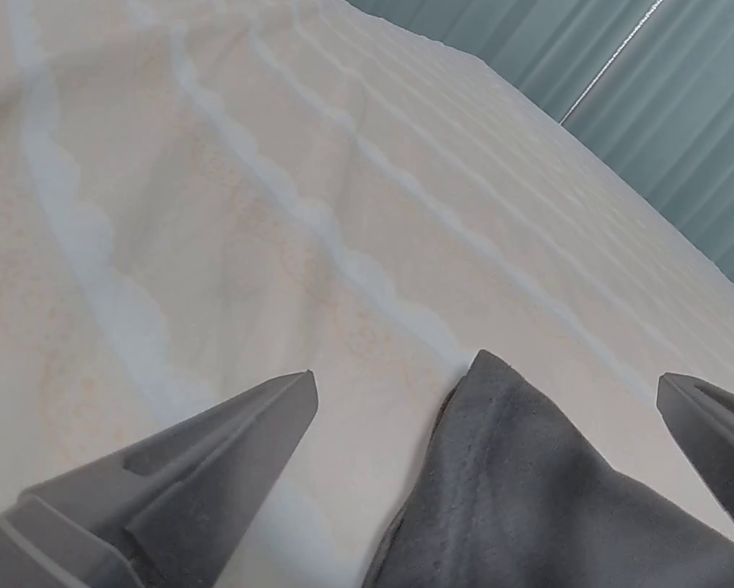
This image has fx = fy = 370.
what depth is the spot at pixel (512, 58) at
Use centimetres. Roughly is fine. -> 107 cm from the camera.
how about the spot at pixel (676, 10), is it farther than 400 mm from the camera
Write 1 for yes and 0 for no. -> 1
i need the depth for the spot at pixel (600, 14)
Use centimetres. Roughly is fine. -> That's 84 cm.
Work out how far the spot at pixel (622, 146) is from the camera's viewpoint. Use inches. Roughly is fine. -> 39 in from the camera.
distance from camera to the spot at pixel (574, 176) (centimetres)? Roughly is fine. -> The spot at pixel (574, 176) sits about 47 cm away.
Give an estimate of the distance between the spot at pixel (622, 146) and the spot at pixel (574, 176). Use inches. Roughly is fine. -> roughly 32 in
